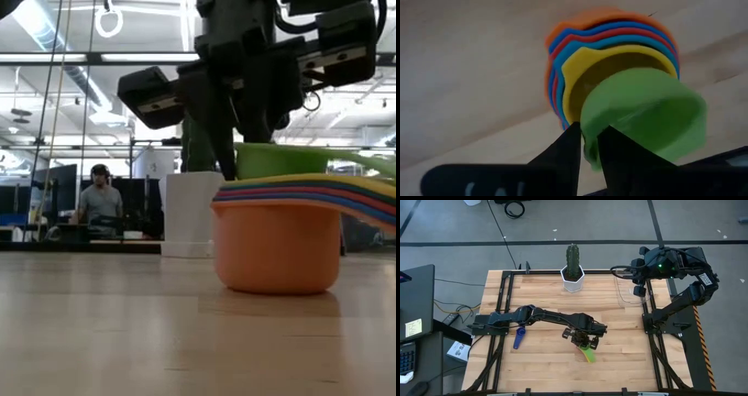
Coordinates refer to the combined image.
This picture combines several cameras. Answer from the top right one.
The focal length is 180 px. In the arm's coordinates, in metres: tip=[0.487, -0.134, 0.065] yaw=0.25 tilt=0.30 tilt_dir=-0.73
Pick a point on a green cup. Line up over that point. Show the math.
Green cup: at (645, 117)
Going straight down, the gripper lands at: (591, 130)
Offset right in the image ≈ 0.037 m
Offset up in the image ≈ 0.003 m
Image right, in the arm's axes = (cos(yaw), sin(yaw)) = (cos(0.25), sin(0.25)) = (0.969, 0.247)
Image up, in the arm's axes = (-sin(yaw), cos(yaw)) = (-0.247, 0.969)
Move = offset right * image right + offset up * image up = 0.037 * (0.969, 0.247) + 0.003 * (-0.247, 0.969) = (0.035, 0.012) m
Target = tip + move = (0.487, -0.134) + (0.035, 0.012) = (0.522, -0.122) m
Length of the move = sqrt(0.035^2 + 0.012^2) = 0.037 m
Already lined up (within 0.02 m)? 0.037 >= 0.02, so no
